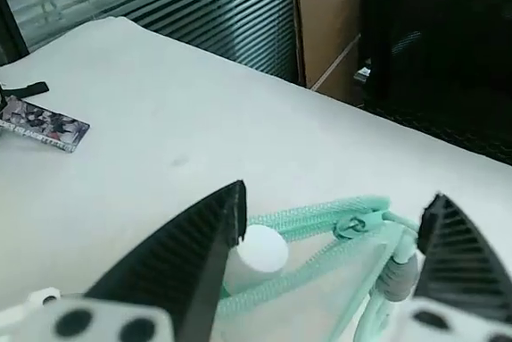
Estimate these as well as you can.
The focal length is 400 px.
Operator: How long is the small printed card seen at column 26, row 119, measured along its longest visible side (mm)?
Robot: 97
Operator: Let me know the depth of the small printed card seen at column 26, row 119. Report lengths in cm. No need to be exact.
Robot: 49
